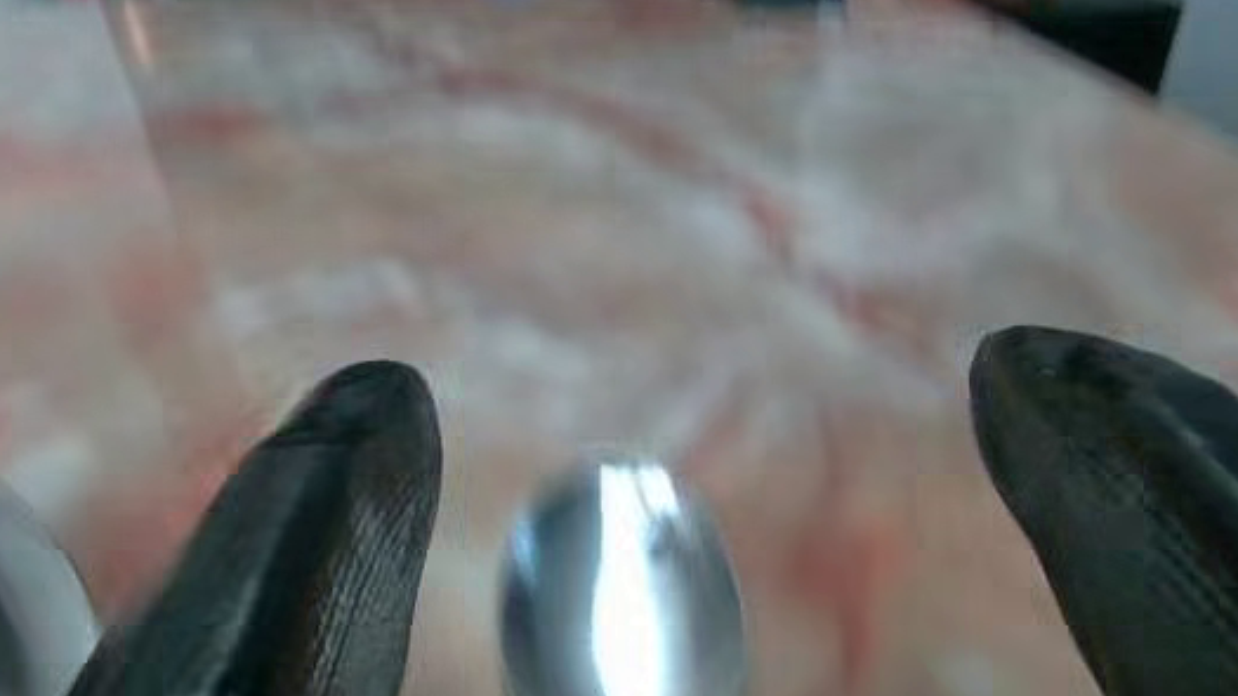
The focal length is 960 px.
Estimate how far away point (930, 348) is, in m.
0.26
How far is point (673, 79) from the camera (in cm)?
48.1
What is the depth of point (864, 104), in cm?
44.4
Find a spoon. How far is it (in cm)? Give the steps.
Location: (576, 640)
Opposite edges: (503, 654), (746, 654)
Size in pixels = 746 - 503 = 243 px
Actual size ≈ 4.3 cm
Distance from the camera = focal length * actual size / size in pixels = 960 * 4.3 / 243 = 17.0 cm
